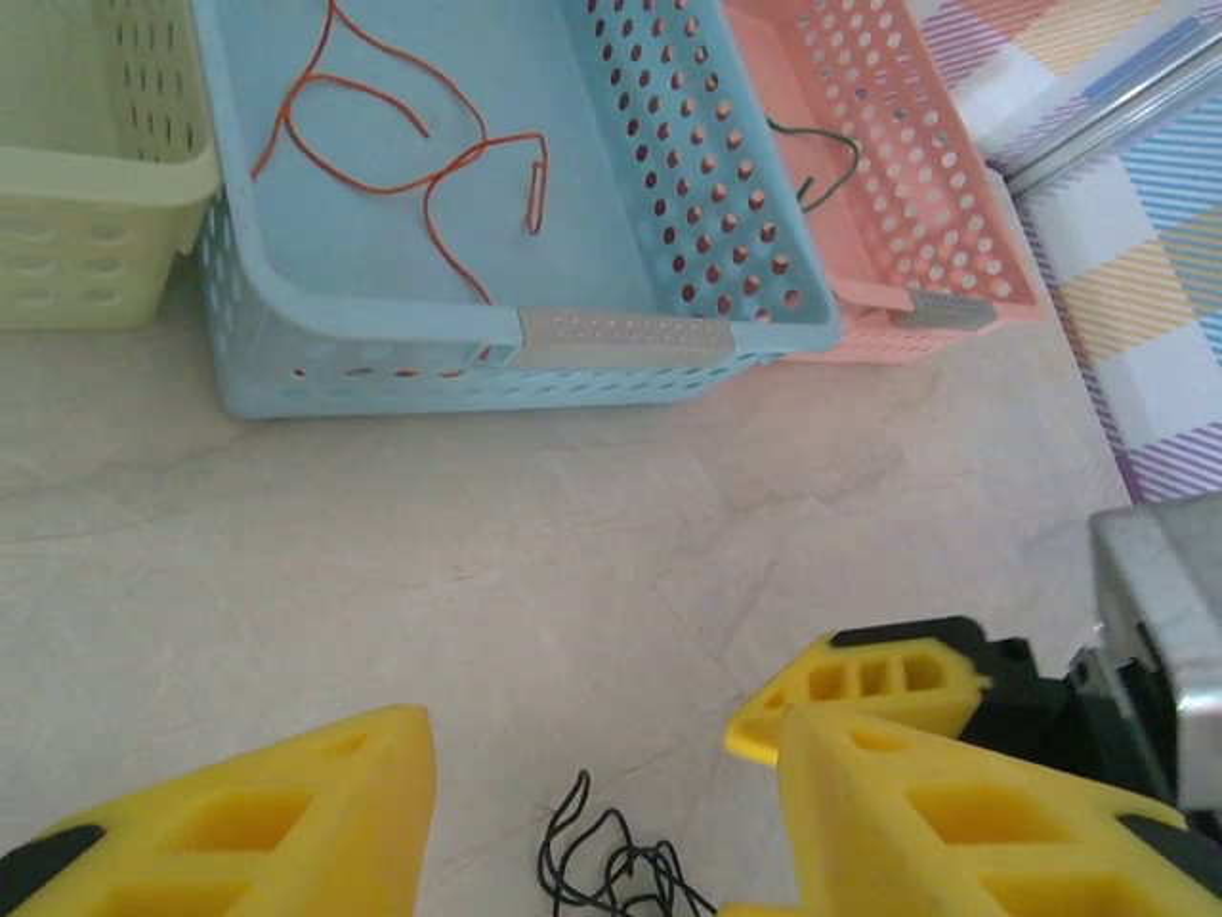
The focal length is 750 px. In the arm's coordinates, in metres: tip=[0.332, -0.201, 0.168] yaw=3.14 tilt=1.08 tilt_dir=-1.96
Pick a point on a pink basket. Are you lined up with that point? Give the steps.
Pink basket: at (927, 266)
Going straight down, the gripper lands at: (288, 810)
Error right in the image ≈ 0.308 m
Error up in the image ≈ 0.307 m
Image right, in the arm's axes = (cos(yaw), sin(yaw)) = (cos(3.14), sin(3.14)) = (-1.000, 0.002)
Image up, in the arm's axes = (-sin(yaw), cos(yaw)) = (-0.002, -1.000)
Move = error right × image right + error up × image up = 0.308 × (-1.000, 0.002) + 0.307 × (-0.002, -1.000) = (-0.309, -0.306) m
New position = tip + move = (0.332, -0.201) + (-0.309, -0.306) = (0.023, -0.507) m
Length of the move = √((-0.309)² + (-0.306)²) = 0.435 m
Lined up (within 0.02 m)? 0.435 ≥ 0.02, so no
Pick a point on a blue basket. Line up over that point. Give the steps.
Blue basket: at (673, 276)
Going straight down, the gripper lands at: (288, 810)
Error right in the image ≈ 0.119 m
Error up in the image ≈ 0.220 m
Image right, in the arm's axes = (cos(yaw), sin(yaw)) = (cos(3.14), sin(3.14)) = (-1.000, 0.002)
Image up, in the arm's axes = (-sin(yaw), cos(yaw)) = (-0.002, -1.000)
Move = error right × image right + error up × image up = 0.119 × (-1.000, 0.002) + 0.220 × (-0.002, -1.000) = (-0.119, -0.220) m
New position = tip + move = (0.332, -0.201) + (-0.119, -0.220) = (0.213, -0.421) m
Length of the move = √((-0.119)² + (-0.220)²) = 0.250 m
Lined up already (within 0.02 m)? 0.250 ≥ 0.02, so no
